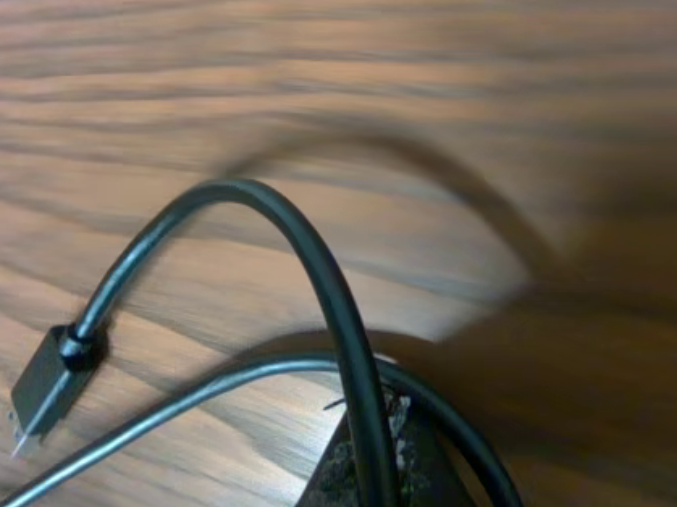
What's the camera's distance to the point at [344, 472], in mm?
It's roughly 68 millimeters from the lens.
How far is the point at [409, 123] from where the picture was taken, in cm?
9.1 centimeters or so.
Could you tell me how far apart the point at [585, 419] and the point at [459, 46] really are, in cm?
Around 6.4 centimeters.
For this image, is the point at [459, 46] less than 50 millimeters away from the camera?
No.
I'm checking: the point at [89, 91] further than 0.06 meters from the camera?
Yes.
